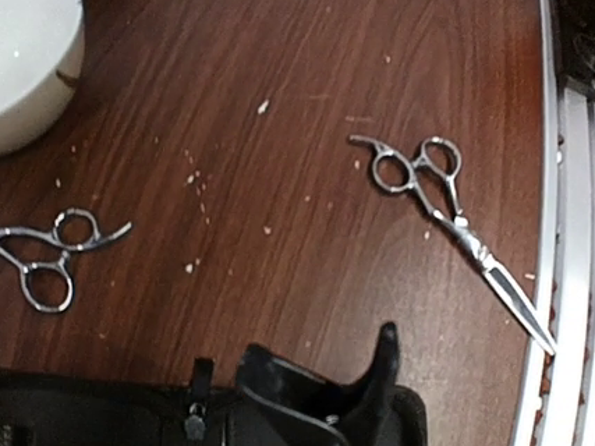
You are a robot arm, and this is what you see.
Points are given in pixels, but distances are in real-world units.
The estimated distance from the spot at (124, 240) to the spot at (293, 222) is 8.8 cm.
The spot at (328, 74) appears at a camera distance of 28.4 cm.
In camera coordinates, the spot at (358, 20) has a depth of 30.8 cm.
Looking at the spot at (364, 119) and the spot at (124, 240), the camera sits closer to the spot at (124, 240).
